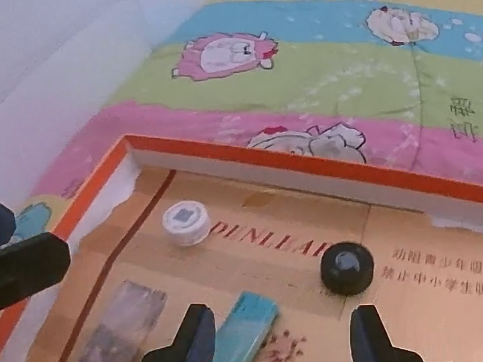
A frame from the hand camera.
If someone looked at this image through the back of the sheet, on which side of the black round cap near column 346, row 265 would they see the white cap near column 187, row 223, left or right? right
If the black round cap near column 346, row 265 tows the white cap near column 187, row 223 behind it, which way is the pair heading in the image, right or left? right
